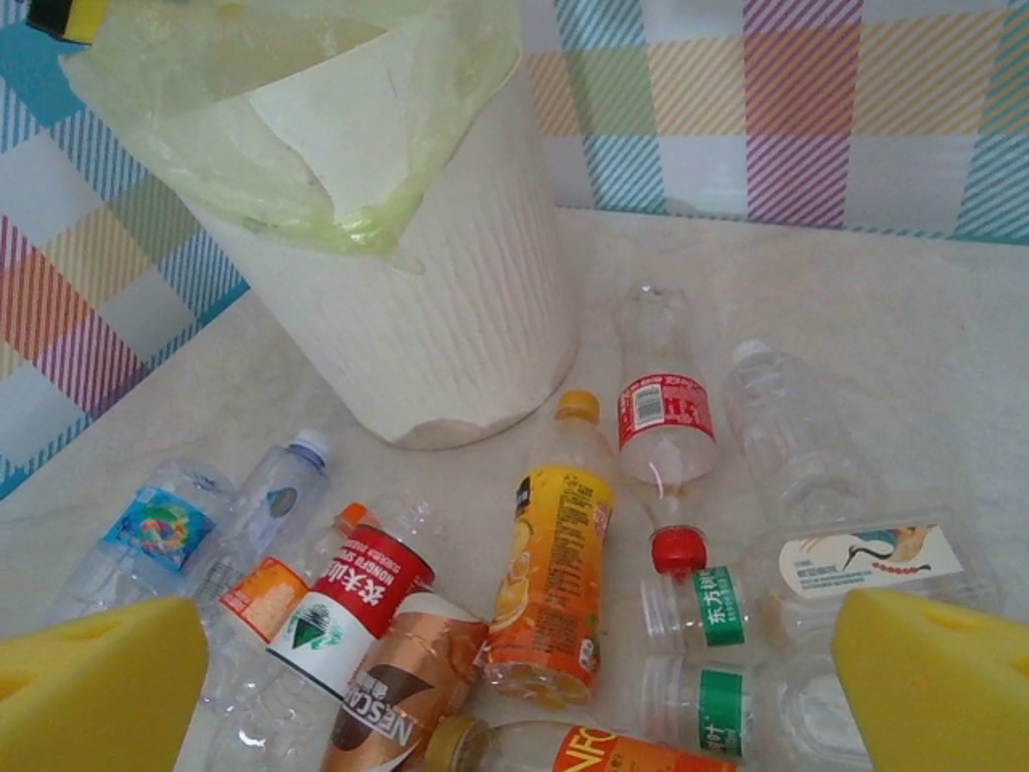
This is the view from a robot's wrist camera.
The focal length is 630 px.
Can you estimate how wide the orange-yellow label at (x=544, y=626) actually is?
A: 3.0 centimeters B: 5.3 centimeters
B
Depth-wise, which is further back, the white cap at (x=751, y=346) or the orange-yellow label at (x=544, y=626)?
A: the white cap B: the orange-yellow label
A
